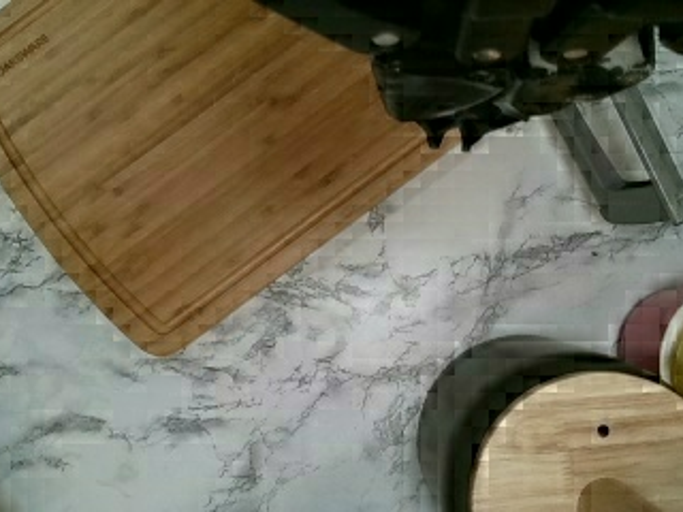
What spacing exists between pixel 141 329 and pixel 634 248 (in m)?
0.387

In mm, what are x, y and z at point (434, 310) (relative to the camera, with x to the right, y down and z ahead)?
(72, 42, 514)

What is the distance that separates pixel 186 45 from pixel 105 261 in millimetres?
178

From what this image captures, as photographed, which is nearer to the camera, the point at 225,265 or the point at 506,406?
the point at 506,406

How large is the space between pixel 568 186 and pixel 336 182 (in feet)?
0.597

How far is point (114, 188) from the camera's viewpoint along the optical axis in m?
0.509

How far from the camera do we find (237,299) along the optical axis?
0.511 metres

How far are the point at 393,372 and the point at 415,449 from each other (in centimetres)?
6.1

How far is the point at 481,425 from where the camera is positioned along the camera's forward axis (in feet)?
1.169

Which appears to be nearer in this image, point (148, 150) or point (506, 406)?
point (506, 406)

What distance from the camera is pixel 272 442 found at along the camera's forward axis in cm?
51.3

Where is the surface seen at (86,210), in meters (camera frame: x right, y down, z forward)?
(-0.197, -0.036, 0.509)

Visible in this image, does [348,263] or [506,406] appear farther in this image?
[348,263]

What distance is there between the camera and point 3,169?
1.680ft

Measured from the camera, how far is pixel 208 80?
50.8cm

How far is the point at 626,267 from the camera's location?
51.3cm

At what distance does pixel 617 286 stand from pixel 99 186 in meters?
0.409

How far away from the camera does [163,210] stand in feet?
1.668

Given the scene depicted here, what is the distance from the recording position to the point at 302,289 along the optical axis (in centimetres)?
51.7

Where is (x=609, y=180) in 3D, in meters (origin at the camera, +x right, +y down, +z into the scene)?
(0.193, -0.055, 0.478)

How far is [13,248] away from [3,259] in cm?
1.2
